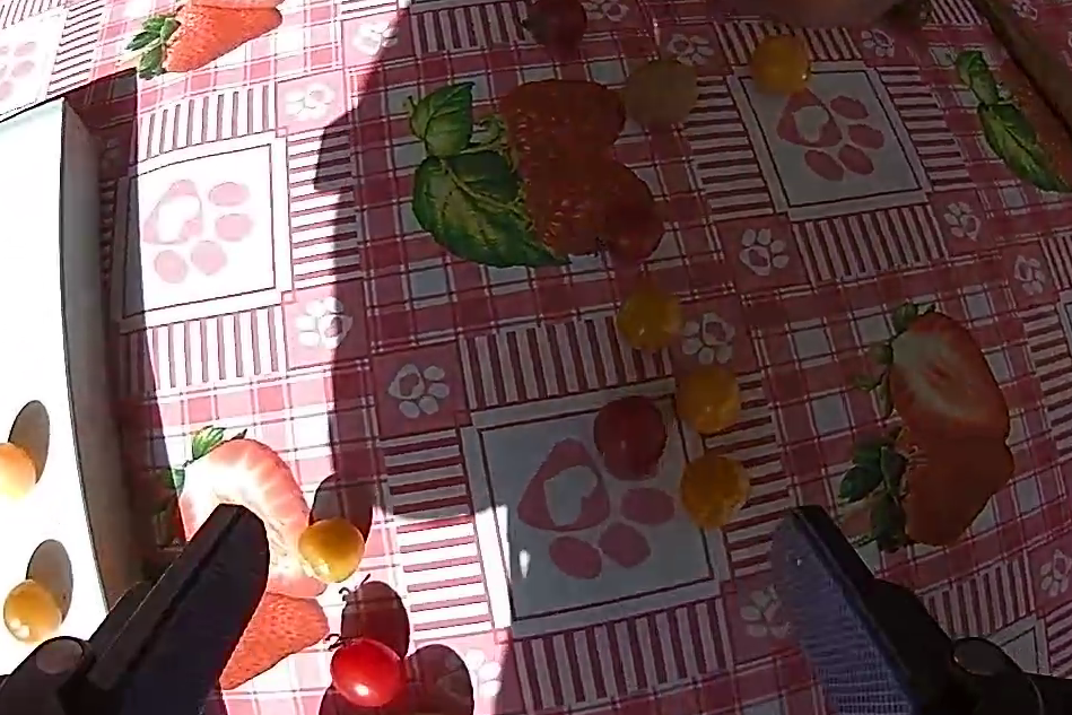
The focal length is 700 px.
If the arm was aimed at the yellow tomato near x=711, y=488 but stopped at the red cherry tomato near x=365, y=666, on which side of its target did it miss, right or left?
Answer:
left
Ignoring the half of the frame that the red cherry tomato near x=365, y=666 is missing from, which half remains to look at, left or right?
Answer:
left
